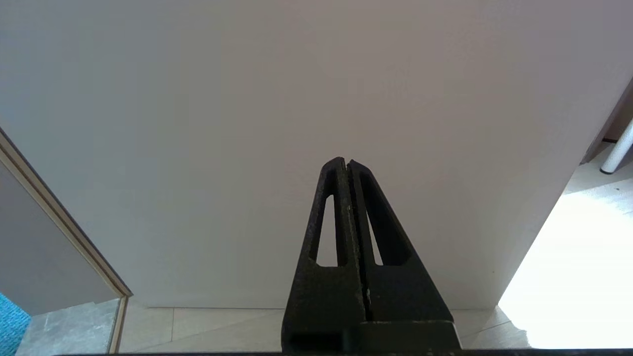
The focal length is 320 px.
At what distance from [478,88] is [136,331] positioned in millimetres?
987

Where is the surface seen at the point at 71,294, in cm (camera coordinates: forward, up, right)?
(88.3, -32.3, -68.3)

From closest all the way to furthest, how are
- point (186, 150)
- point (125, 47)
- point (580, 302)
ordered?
point (125, 47) → point (186, 150) → point (580, 302)

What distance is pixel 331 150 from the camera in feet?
1.684

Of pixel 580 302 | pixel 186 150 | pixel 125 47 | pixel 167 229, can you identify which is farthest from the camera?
pixel 580 302

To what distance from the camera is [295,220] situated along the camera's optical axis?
625mm

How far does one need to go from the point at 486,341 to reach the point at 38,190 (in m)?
1.058

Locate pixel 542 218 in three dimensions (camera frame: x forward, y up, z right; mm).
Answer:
(582, -73, 411)

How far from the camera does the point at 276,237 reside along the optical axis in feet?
2.172

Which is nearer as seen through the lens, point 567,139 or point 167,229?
point 567,139

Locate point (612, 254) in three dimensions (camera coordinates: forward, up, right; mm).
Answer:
(947, -226, 881)

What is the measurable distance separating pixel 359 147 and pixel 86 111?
1.377 feet

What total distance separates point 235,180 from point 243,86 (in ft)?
0.588

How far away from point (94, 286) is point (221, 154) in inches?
25.69

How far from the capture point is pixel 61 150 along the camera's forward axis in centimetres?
53.8

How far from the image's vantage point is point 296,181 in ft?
1.842

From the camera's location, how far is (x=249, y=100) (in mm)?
463

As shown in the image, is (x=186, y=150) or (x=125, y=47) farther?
(x=186, y=150)

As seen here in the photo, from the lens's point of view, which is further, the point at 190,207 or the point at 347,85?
the point at 190,207

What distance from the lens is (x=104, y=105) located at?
18.78 inches

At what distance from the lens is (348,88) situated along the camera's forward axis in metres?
0.445

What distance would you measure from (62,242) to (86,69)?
497 mm

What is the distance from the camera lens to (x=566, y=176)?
52.1 centimetres
